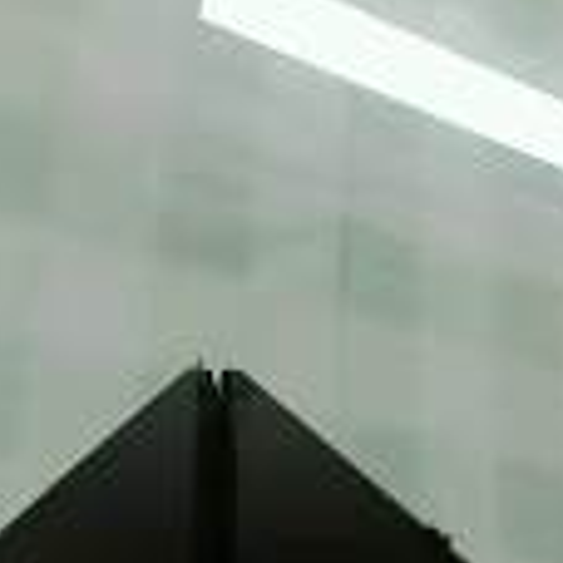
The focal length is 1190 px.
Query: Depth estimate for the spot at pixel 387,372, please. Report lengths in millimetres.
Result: 458 mm.
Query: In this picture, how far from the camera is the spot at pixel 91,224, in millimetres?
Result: 407 mm.
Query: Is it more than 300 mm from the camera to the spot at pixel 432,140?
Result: Yes.
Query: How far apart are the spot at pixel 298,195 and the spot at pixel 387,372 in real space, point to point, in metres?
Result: 0.076 m.
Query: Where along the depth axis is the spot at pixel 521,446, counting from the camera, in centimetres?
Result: 48.3 cm.
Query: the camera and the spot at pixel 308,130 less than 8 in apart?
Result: No.
